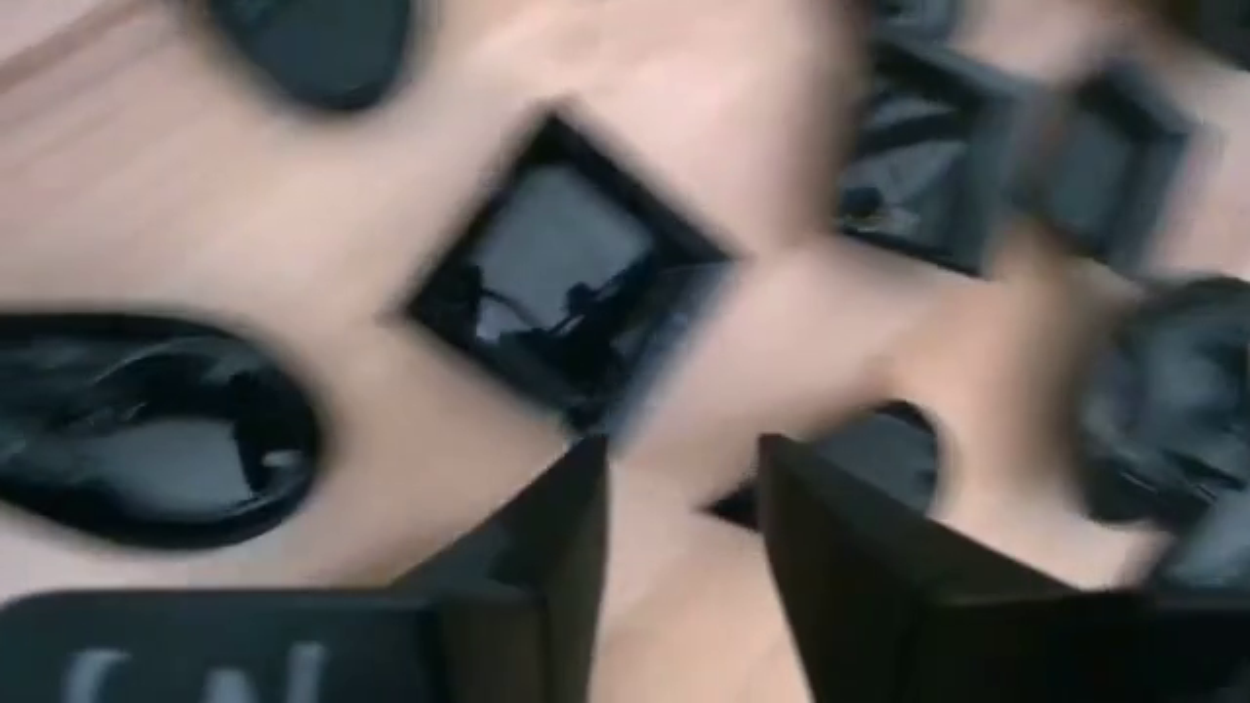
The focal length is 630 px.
- the square plate located at (x=567, y=291) grasp width: 0.062 m
